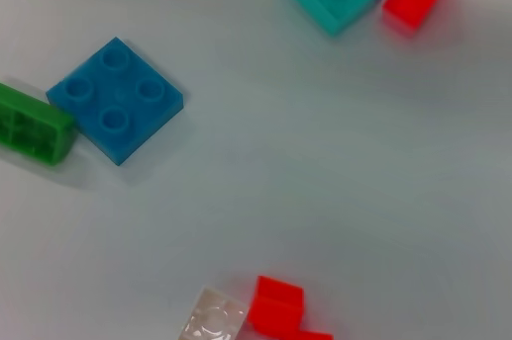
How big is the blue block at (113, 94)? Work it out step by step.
True size ≈ 3.1 cm
Opposite edges: (82, 65), (153, 133)
Size in pixels = √((153 - 82)² + (133 - 65)²) = 98 px
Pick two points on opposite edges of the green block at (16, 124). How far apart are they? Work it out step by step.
True size ≈ 1.7 cm
Opposite edges: (7, 146), (28, 96)
Size in pixels = √((28 - 7)² + (146 - 96)²) = 54 px
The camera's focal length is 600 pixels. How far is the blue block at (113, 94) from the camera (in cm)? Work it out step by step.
Depth = focal length × true size / size in pixels = 600 × 3.1 / 98 = 19.0 cm
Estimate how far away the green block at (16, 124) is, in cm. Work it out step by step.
Depth = focal length × true size / size in pixels = 600 × 1.7 / 54 = 18.9 cm
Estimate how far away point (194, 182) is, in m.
0.200
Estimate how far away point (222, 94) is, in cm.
21.2
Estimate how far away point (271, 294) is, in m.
0.182
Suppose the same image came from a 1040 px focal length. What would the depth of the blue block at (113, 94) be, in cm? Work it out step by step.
Depth = focal length × true size / size in pixels = 1040 × 3.1 / 98 = 32.9 cm
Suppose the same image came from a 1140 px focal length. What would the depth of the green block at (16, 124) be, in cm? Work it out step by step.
Depth = focal length × true size / size in pixels = 1140 × 1.7 / 54 = 35.9 cm
